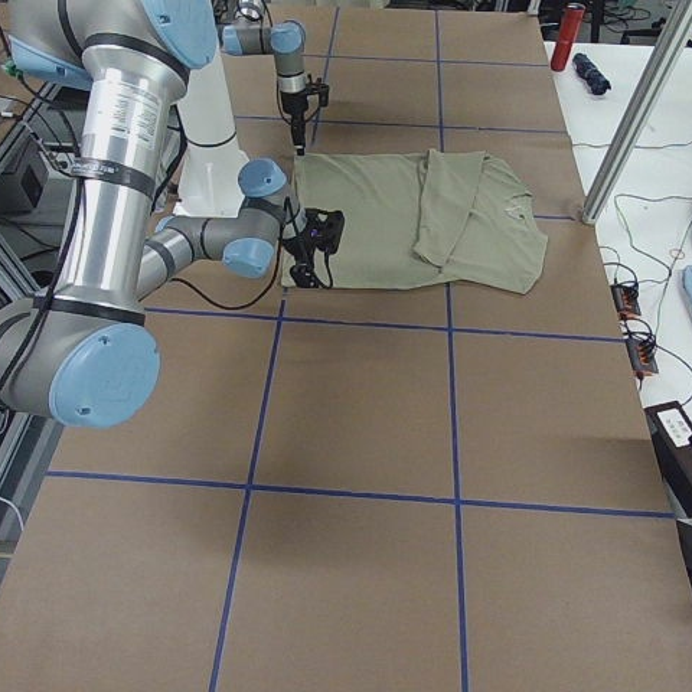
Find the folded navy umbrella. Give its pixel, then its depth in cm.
(590, 72), 203.1 cm
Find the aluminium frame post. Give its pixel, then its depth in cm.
(682, 23), 102.1 cm
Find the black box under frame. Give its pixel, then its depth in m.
(13, 192), 2.386 m
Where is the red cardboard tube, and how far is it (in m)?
(571, 23), 1.956 m
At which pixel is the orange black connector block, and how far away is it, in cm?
(624, 294), 137.7 cm
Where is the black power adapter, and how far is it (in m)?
(671, 426), 1.138 m
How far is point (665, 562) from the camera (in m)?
0.946
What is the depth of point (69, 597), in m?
0.914
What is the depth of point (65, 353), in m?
0.537
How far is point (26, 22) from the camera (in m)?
0.627
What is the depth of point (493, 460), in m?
1.056
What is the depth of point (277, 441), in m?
1.079
